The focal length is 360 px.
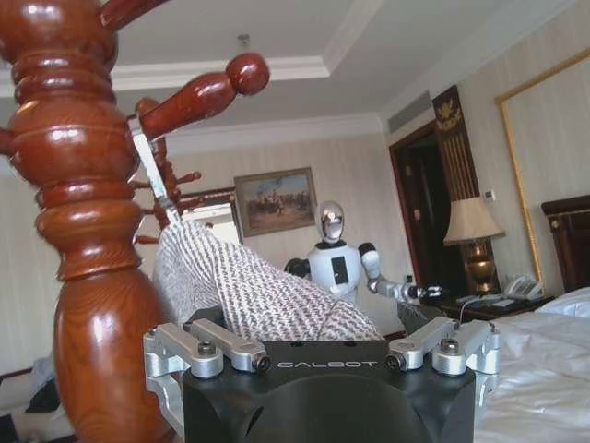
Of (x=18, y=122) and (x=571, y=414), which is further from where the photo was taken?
(x=571, y=414)

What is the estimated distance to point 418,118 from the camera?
3.520 metres

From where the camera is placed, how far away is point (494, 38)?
100.00 inches

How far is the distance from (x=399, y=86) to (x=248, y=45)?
65.01 inches

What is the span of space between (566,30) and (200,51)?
2245 mm

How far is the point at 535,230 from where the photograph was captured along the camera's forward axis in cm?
251.2

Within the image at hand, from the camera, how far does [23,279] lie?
3.083m

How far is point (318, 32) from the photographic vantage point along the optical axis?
8.187ft

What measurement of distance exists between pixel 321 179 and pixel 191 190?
1342 mm

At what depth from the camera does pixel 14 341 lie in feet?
9.933

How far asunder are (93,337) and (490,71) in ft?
10.165

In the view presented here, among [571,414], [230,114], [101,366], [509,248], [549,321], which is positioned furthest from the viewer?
[230,114]

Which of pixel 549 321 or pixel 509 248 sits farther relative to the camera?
pixel 509 248

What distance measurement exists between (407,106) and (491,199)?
4.393ft

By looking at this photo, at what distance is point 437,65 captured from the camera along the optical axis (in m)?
3.093

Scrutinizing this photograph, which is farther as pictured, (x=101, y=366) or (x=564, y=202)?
(x=564, y=202)

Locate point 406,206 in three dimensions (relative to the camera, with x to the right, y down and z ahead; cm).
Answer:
(120.0, -22.4, 398.7)

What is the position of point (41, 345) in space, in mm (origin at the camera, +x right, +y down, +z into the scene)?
(-2173, 1014, 3074)

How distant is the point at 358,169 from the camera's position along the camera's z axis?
400.3 cm

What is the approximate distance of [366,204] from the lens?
13.101 feet

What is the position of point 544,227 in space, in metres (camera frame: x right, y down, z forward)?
(1.676, 0.005, 2.440)

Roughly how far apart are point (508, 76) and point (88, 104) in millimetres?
2938

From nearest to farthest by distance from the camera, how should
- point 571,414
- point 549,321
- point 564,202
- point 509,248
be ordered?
point 571,414
point 549,321
point 564,202
point 509,248
